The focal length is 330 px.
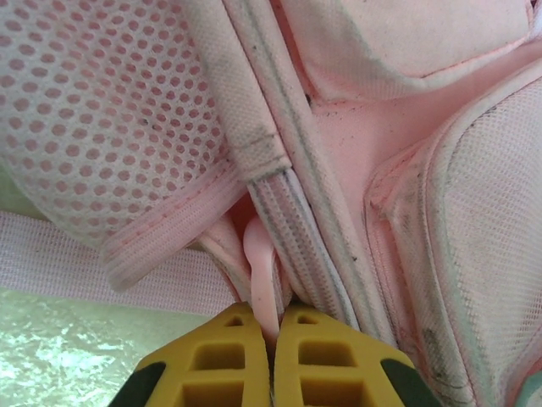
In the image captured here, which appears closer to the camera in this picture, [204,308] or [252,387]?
[252,387]

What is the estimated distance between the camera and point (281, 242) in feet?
0.255

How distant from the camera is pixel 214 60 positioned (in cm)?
7.0

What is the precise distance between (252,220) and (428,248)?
0.053 metres

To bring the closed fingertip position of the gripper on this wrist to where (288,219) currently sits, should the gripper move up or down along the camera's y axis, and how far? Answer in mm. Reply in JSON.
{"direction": "up", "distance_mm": 30}

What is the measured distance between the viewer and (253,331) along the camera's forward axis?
76 millimetres

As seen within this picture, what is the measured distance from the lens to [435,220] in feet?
0.311

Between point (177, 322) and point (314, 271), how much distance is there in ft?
0.281

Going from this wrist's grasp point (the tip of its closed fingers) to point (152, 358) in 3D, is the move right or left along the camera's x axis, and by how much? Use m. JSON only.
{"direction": "left", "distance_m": 0.024}

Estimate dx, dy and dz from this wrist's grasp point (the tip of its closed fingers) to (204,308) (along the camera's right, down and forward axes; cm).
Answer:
(-2.8, 1.2, 4.9)

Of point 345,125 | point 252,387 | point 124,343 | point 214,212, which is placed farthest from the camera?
point 124,343

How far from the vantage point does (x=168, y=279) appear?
13.6 cm

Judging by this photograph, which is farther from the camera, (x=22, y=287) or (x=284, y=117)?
(x=22, y=287)

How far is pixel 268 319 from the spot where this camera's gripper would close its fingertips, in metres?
0.015

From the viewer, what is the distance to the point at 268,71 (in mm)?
71

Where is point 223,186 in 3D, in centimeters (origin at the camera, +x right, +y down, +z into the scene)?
(-1.1, -0.4, 8.0)

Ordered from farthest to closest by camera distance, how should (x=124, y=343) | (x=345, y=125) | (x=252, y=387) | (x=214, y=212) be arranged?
1. (x=124, y=343)
2. (x=345, y=125)
3. (x=214, y=212)
4. (x=252, y=387)

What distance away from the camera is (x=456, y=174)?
9.6cm

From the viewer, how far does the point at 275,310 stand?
0.255 feet

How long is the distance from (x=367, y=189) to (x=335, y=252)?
37mm

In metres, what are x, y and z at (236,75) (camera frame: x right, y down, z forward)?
(-0.007, -0.027, 0.070)

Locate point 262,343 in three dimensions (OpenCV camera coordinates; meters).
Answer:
(-0.001, 0.030, 0.070)

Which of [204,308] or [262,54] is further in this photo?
[204,308]

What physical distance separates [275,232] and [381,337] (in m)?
0.043

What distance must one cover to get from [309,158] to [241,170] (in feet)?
0.051

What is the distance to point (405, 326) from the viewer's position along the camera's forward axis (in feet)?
0.342
